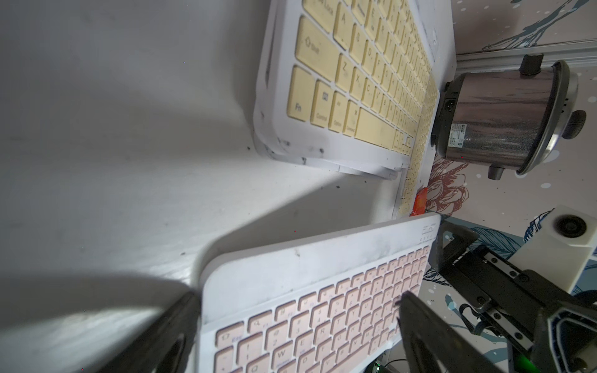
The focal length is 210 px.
Question: Where along the depth axis is point column 400, row 197, counting from the camera? Give it in metres. Round it. Number only.
Answer: 0.37

Question: Say the depth of point column 533, row 26. Give it in metres. Round it. Number only.
Answer: 0.46

Question: Which is nearest the camera out of point column 510, row 109 and point column 123, row 140?
Answer: point column 123, row 140

Question: For this image, is point column 456, row 128 less than 1.1 metres away from the camera? True or false?
Answer: True.

Question: Can you see whether point column 131, row 273 or point column 253, row 123 is farther from the camera?
Answer: point column 253, row 123

Question: What distance separates point column 123, row 140 from point column 456, row 128? Give it in metres. Round it. Number only.
Answer: 0.55

Question: Say how far point column 400, row 197 is from point column 131, row 273. Give it in metres. Round it. Number only.
Answer: 0.38

